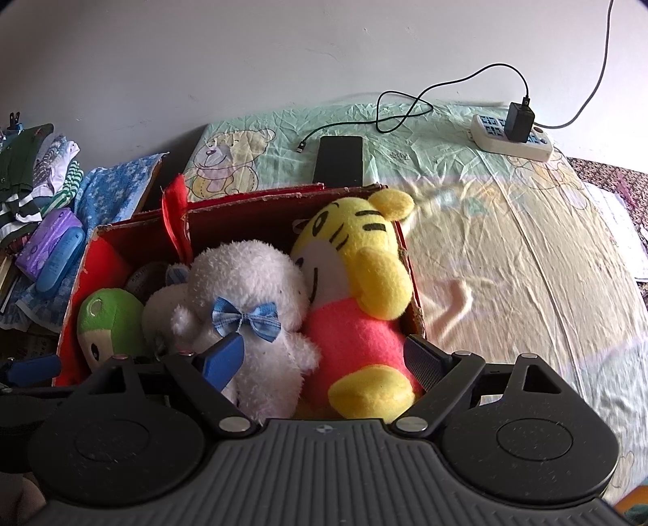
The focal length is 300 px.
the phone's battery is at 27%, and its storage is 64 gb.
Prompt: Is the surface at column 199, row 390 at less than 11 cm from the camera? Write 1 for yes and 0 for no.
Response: 1

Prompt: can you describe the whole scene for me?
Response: a black gripper is in the foreground, in front of an open red box packed with plush toys, including a yellow one and a fluffy pale one. behind it is a bed with a light patterned sheet, holding a dark phone and a white power strip with a black plug and cable. folded clothes and fabric are piled on the left, and the wall behind is plain.

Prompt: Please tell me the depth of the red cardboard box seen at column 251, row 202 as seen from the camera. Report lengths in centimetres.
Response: Around 24.7 cm

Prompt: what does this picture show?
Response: a red box full of stuffed toys sits by a bed with a phone and a power strip on it, seen from behind a black gripper.

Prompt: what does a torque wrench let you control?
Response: it lets you control how tightly a bolt or nut is turned.

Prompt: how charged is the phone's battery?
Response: the phone's battery is at 27%.

